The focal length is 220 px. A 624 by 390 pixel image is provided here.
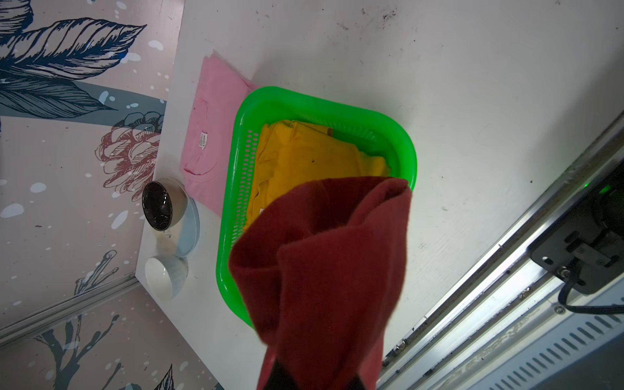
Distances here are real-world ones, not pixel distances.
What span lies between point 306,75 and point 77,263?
0.826m

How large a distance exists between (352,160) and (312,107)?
96 mm

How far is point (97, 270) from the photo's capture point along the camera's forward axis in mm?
703

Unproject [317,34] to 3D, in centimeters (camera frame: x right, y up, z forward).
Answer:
(1.0, 24.1, 35.5)

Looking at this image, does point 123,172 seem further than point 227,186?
Yes

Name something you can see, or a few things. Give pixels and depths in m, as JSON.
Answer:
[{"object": "pink t-shirt", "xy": [209, 135], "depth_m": 0.495}, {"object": "table", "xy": [472, 101], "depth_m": 0.279}]

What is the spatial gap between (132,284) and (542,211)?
1090mm

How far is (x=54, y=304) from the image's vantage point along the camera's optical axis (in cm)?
64.6

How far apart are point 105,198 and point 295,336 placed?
794mm

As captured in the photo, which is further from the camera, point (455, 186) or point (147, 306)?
point (147, 306)

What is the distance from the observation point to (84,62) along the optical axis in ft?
1.444

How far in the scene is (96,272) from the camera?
2.308 feet

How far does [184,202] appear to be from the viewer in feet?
1.813

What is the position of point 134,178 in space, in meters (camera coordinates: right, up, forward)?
(-0.525, 0.041, 0.647)

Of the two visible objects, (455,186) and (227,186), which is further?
(227,186)

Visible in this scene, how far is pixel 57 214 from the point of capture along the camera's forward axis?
54.8 cm

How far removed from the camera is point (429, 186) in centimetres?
31.7

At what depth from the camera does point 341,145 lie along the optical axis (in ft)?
1.089
